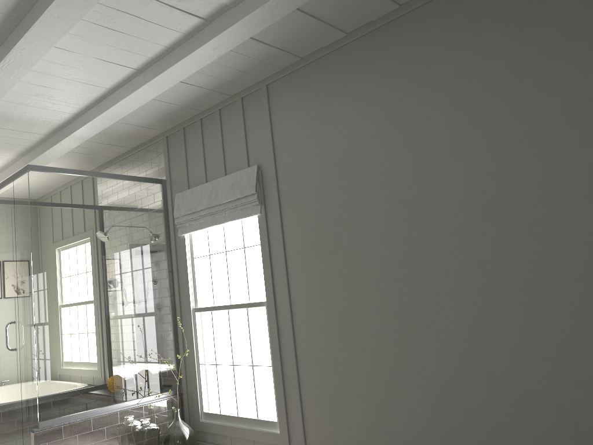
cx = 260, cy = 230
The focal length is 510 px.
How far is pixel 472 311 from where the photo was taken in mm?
2645

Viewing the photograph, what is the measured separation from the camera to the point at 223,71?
356cm

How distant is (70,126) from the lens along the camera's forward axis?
166 inches

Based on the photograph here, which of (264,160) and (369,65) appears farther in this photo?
(264,160)

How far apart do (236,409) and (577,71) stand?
3098mm

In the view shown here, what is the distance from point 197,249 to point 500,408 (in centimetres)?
262

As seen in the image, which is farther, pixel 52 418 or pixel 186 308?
pixel 186 308

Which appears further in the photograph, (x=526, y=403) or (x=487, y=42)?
(x=487, y=42)

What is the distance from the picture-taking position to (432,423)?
278cm

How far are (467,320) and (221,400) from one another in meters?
2.15

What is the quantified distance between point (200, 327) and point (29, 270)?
1.39 meters

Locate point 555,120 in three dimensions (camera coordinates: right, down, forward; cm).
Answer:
(138, -51, 239)

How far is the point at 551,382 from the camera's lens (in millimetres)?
2377

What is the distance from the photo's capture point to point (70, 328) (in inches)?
152

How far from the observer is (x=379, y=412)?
3.02m

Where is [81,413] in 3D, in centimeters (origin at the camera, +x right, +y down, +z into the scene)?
(-133, 135, 379)

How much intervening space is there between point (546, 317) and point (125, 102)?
116 inches

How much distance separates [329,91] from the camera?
3338 millimetres

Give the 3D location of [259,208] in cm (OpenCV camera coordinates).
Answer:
(-1, -16, 373)

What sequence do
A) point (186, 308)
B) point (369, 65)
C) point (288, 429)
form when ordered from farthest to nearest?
point (186, 308), point (288, 429), point (369, 65)

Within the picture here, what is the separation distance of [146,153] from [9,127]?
3.93 ft

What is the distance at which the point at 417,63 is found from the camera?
114 inches

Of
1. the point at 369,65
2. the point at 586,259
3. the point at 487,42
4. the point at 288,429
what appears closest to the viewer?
the point at 586,259
